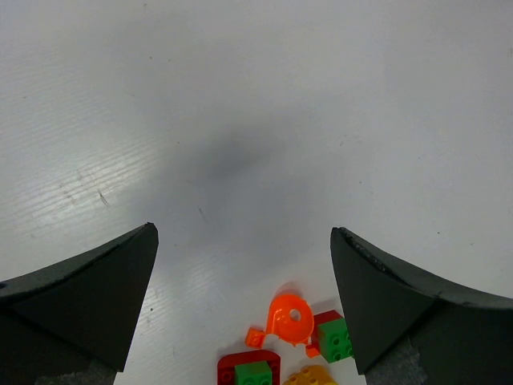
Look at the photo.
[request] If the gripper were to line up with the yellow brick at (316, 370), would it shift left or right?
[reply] Right
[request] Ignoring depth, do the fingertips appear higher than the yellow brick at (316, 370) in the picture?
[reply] Yes
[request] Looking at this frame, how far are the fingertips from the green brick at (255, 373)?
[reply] 199 mm
